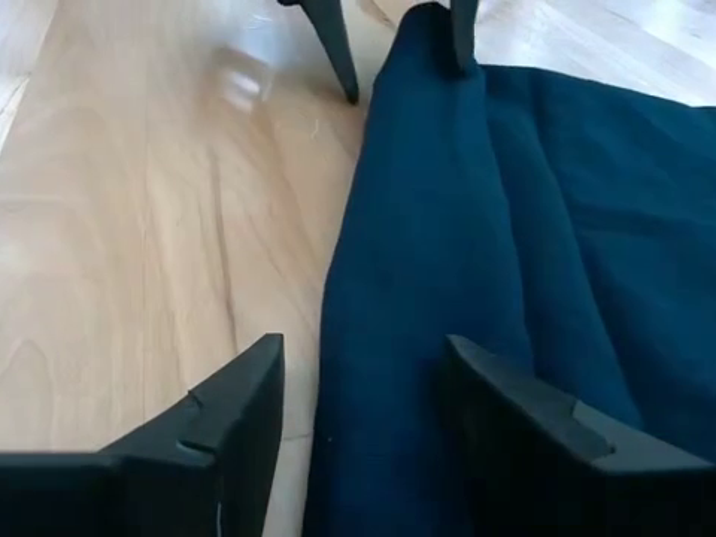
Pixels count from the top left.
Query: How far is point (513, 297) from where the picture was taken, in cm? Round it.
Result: I'd estimate 12 cm.
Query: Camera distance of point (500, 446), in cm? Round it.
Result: Close to 8 cm.
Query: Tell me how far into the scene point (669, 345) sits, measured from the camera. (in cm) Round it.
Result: Its depth is about 12 cm.
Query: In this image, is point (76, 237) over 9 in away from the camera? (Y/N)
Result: N.
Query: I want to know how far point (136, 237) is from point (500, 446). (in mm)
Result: Best guess: 99 mm.
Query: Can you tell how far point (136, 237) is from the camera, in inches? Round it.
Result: Close to 5 in.
